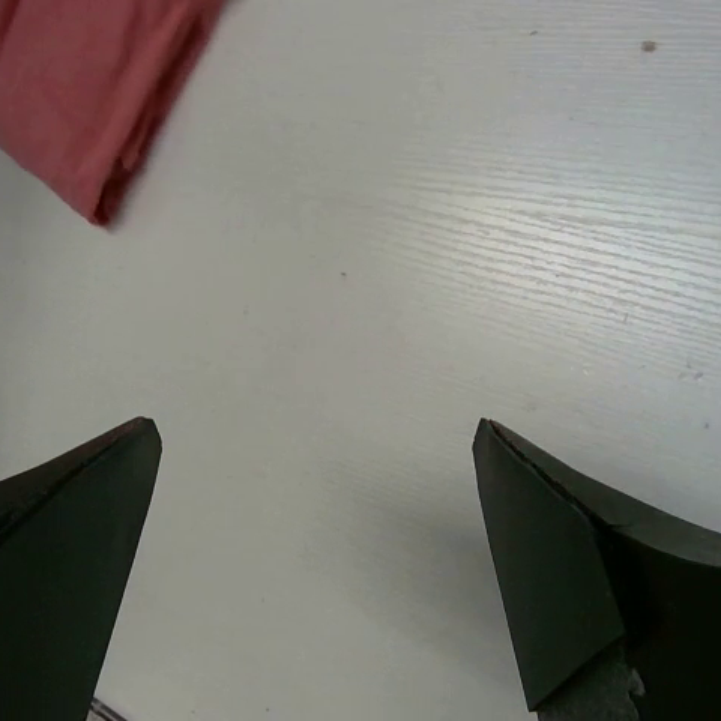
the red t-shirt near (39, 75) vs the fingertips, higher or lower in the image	higher
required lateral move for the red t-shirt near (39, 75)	left
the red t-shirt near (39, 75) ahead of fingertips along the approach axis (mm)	336
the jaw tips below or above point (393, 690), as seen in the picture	above
